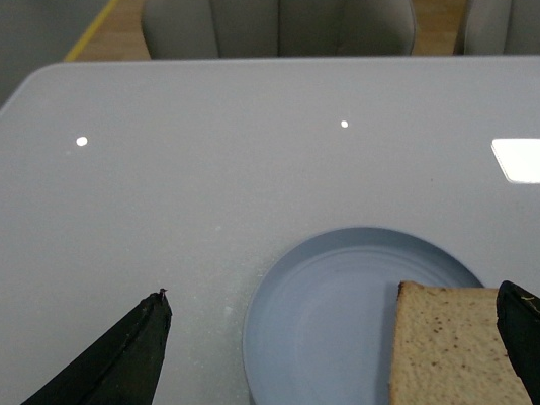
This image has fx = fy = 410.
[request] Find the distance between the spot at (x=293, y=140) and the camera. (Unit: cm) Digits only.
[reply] 49.3
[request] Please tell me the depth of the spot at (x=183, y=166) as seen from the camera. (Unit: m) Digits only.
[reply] 0.470
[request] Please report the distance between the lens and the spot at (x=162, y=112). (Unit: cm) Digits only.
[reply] 54.8
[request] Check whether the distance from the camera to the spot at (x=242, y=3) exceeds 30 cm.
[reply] yes
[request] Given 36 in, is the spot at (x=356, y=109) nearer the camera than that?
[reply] yes
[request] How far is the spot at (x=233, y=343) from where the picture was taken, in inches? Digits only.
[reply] 12.5
